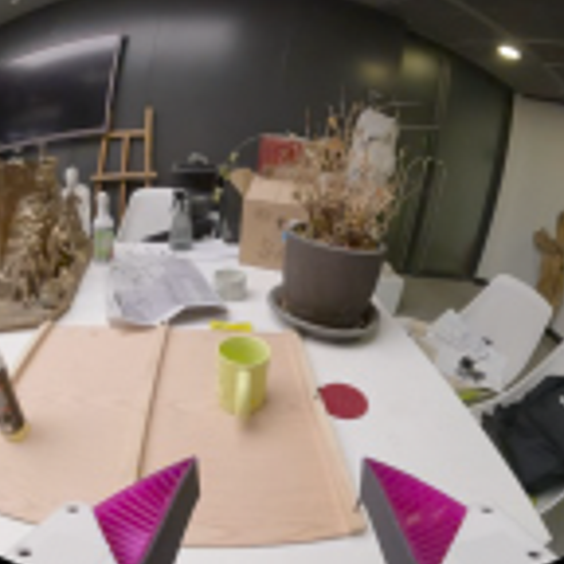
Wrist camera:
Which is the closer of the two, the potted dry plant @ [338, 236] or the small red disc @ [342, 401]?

the small red disc

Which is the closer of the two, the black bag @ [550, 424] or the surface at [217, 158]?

the black bag @ [550, 424]

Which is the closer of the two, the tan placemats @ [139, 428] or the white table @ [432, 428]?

the tan placemats

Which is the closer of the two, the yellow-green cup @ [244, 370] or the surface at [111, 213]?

the yellow-green cup @ [244, 370]

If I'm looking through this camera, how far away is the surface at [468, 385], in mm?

1071 millimeters

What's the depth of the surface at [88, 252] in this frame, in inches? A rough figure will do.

39 inches

